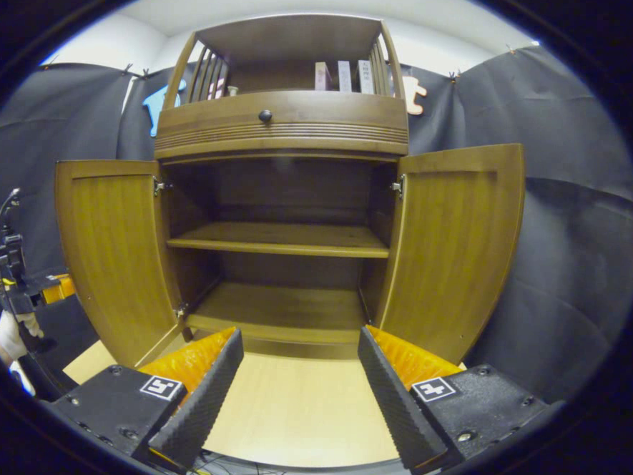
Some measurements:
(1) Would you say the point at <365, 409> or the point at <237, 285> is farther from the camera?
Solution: point at <237, 285>
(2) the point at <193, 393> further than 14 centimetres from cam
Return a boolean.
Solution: false
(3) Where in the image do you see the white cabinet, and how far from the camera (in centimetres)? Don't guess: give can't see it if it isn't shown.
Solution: can't see it
